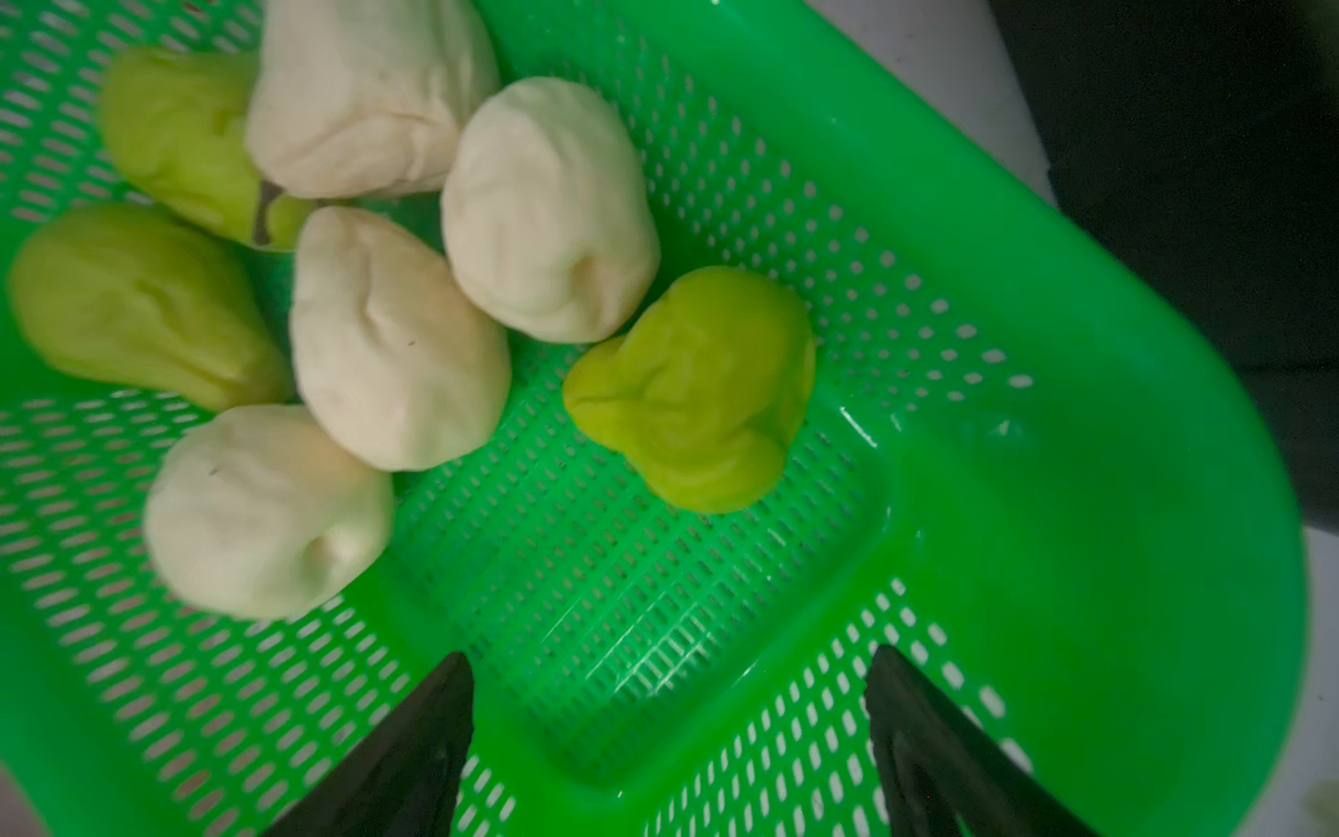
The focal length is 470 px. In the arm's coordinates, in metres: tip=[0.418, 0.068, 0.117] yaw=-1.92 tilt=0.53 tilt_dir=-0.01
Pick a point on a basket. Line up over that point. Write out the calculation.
Basket: pixel (1087, 434)
Going straight down, the gripper lands at: (709, 553)
Gap right in the image ≈ 0.080 m
Gap up in the image ≈ 0.047 m
Image right, in the arm's axes = (cos(yaw), sin(yaw)) = (cos(-1.92), sin(-1.92)) = (-0.342, -0.940)
Image up, in the arm's axes = (-sin(yaw), cos(yaw)) = (0.940, -0.342)
Move = gap right × image right + gap up × image up = 0.080 × (-0.342, -0.940) + 0.047 × (0.940, -0.342) = (0.017, -0.091) m
New position = tip + move = (0.418, 0.068) + (0.017, -0.091) = (0.435, -0.023) m
Distance to move = √(0.017² + (-0.091)²) = 0.093 m
Lined up already (within 0.02 m)? 0.093 ≥ 0.02, so no
